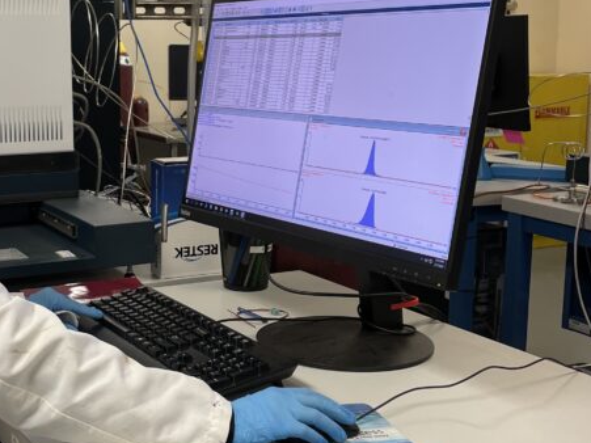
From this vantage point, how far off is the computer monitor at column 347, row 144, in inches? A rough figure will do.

66 in or so.

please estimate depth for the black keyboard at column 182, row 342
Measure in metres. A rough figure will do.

That's 1.64 m.

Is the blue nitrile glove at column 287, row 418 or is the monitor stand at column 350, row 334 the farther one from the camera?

That's the monitor stand.

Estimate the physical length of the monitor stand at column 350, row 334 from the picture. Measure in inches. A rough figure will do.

I'd say 9 in.

